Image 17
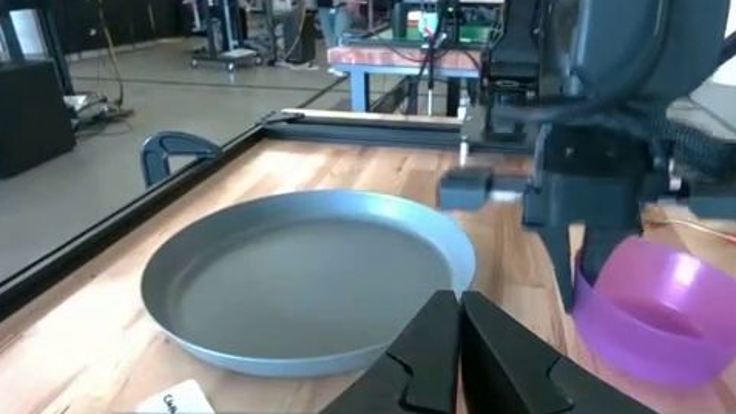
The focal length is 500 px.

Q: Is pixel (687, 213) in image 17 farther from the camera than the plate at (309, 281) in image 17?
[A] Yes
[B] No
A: A
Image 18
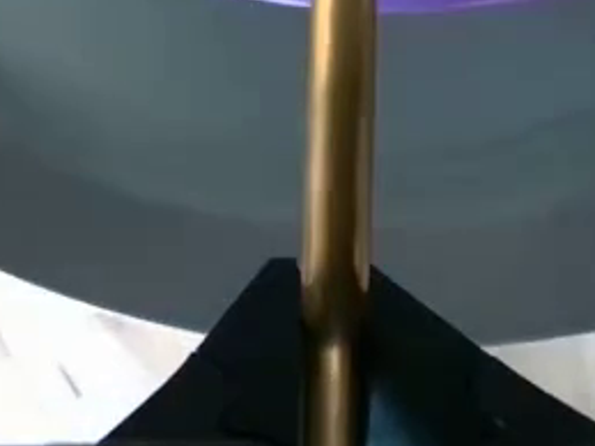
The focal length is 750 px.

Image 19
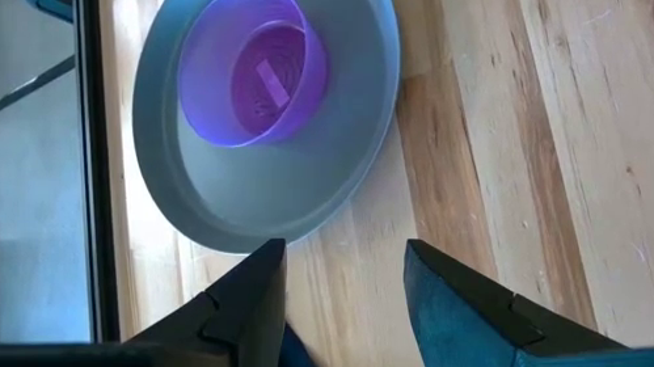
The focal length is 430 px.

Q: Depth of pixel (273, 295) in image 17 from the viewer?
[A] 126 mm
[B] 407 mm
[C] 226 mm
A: B
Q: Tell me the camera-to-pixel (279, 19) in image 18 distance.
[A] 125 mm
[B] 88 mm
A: A
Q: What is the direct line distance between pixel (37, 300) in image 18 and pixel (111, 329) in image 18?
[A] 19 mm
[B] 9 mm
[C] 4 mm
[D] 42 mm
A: A
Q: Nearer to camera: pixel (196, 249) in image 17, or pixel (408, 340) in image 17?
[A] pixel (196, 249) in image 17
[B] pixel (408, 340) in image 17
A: B
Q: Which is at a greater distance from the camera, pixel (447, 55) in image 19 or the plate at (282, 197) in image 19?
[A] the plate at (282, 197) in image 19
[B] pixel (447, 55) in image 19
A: A
